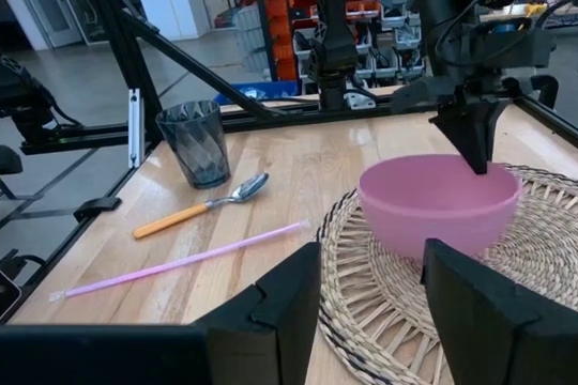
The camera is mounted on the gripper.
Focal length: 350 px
Q: If you stood in front of the camera, facing it, which way, right or left, would you turn your head to look straight at the bowl seen at [427, 199]?
A: left
Q: Which side edge, right or left, would the thin pink straw leave the frame through if it took the longest horizontal path out?
A: right
Q: From the camera's view, to sweep the thin pink straw away from the gripper, do you sweep to the left?
A: yes
